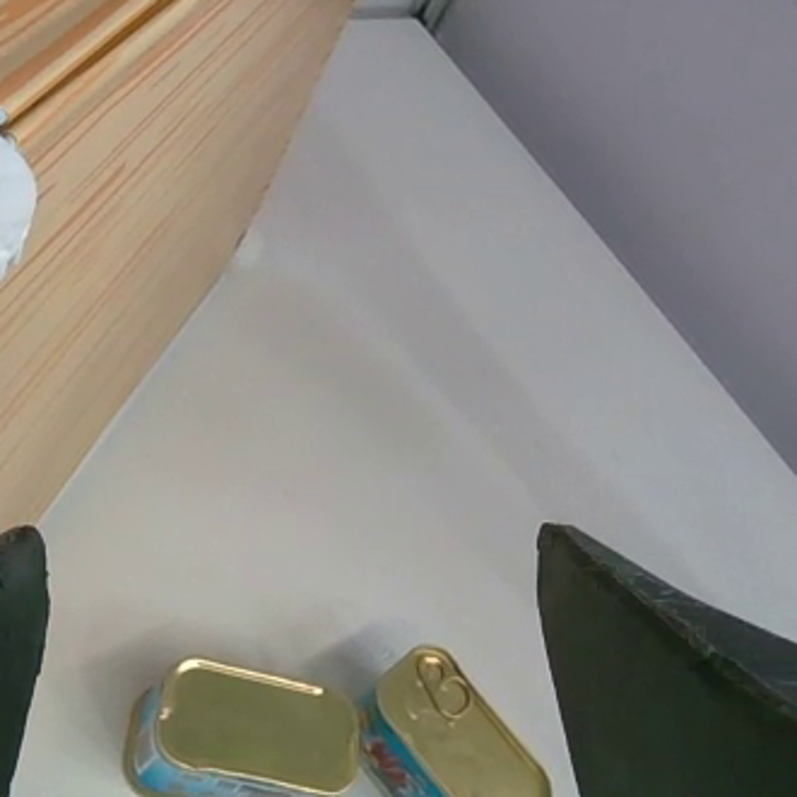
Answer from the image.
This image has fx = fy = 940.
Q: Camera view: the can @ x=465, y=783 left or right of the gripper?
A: Right.
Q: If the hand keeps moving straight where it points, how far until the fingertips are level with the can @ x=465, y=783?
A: About 0.077 m.
